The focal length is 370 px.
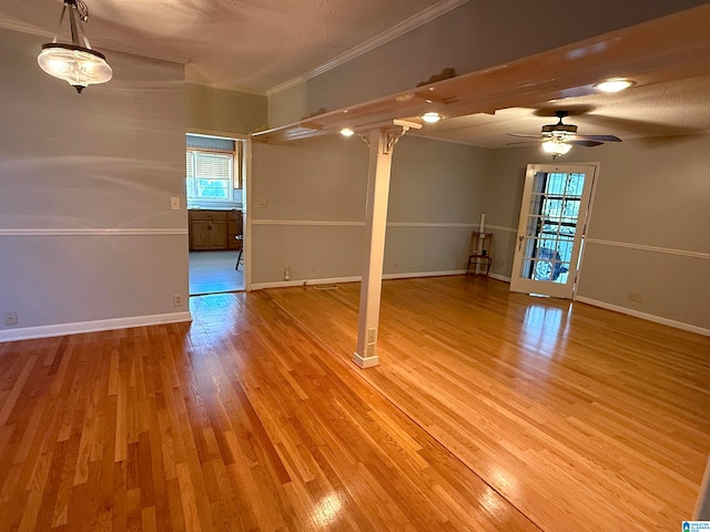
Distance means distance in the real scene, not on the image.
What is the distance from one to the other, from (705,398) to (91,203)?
551 cm

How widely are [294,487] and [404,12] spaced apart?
8.84 feet

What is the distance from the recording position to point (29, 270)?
3279 mm

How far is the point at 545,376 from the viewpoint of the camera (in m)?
3.27

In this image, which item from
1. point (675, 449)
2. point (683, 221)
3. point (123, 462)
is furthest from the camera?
point (683, 221)

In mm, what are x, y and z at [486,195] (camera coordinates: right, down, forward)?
(2521, -1351, 7188)

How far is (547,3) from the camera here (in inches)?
60.4

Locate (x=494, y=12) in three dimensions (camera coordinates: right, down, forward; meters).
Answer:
(0.65, -1.18, 1.74)

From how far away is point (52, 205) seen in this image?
3271mm

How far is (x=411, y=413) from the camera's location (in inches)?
103

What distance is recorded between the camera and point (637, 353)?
3.89 m

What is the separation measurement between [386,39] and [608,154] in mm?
4437

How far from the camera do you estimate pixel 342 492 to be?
6.19 ft

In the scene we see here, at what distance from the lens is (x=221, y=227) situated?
8.17 m

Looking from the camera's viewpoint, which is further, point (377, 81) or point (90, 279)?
point (90, 279)

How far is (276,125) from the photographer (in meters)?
4.35

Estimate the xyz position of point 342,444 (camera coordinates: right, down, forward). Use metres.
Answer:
(-0.08, 1.07, 2.24)

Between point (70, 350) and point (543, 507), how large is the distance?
3.66 metres

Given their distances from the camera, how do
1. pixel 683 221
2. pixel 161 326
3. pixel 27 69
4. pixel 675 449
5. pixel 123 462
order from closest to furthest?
pixel 123 462 < pixel 675 449 < pixel 27 69 < pixel 161 326 < pixel 683 221

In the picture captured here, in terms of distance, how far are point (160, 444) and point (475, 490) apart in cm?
176

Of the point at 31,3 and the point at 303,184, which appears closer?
the point at 31,3

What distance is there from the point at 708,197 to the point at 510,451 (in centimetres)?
444
